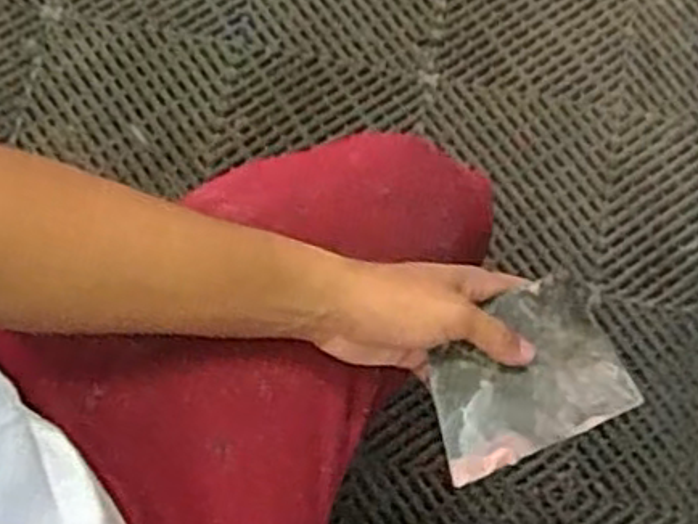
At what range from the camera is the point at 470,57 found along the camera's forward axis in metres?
1.063

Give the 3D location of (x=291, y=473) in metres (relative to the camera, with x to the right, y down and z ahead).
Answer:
(-0.035, 0.129, 0.610)

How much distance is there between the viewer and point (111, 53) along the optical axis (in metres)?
1.068

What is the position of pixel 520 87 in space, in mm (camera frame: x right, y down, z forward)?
(180, -183, 1048)

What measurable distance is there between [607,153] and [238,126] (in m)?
0.380

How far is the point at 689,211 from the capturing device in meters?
1.004

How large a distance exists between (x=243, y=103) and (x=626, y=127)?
1.303 feet

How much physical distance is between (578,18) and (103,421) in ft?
2.321

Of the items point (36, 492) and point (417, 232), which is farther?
point (417, 232)

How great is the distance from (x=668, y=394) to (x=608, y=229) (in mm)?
177

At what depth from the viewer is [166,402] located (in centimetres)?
60.5

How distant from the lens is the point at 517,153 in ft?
3.369

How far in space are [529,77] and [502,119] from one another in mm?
58

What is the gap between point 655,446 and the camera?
36.54 inches

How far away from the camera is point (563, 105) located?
1.039 m

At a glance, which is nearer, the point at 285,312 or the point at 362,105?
the point at 285,312

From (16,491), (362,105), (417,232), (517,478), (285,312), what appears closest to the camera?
(16,491)

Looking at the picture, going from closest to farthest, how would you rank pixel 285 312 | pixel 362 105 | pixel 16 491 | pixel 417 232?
pixel 16 491 < pixel 285 312 < pixel 417 232 < pixel 362 105

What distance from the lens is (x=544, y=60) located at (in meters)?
1.057

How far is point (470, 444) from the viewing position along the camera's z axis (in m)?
0.595

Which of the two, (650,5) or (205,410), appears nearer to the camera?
(205,410)

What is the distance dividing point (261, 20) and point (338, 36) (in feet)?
0.272

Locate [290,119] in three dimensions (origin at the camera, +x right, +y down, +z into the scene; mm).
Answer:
(-60, -146, 1047)
